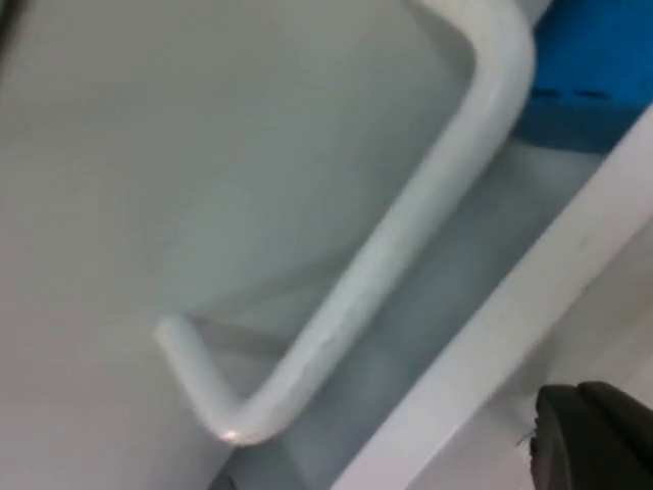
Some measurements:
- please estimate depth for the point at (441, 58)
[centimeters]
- It's roughly 9.9 cm from the lens.
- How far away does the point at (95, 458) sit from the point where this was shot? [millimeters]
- 117 mm from the camera.
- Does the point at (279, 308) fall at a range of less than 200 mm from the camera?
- Yep.
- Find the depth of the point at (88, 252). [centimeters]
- Looks like 8.5 cm.
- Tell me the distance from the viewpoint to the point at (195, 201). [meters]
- Roughly 0.090 m from the viewpoint.
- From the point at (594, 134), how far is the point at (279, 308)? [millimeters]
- roughly 90 mm
